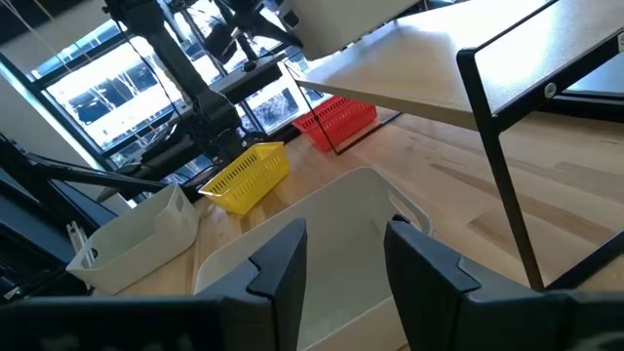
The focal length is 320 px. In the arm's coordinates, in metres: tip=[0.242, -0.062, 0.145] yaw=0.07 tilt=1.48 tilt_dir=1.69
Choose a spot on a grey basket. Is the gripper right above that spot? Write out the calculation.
Grey basket: at (340, 243)
Spot straight below the gripper: below the picture
Offset right in the picture ≈ -0.055 m
Offset up in the picture ≈ 0.187 m
Picture right, in the arm's axes = (cos(yaw), sin(yaw)) = (cos(0.07), sin(0.07)) = (0.998, 0.070)
Picture up, in the arm's axes = (-sin(yaw), cos(yaw)) = (-0.070, 0.998)
Move = offset right × picture right + offset up × picture up = -0.055 × (0.998, 0.070) + 0.187 × (-0.070, 0.998) = (-0.068, 0.183) m
Goal = tip + move = (0.242, -0.062) + (-0.068, 0.183) = (0.174, 0.121) m
Length of the move = √((-0.068)² + 0.183²) = 0.195 m
Lined up (within 0.02 m)? 0.195 ≥ 0.02, so no
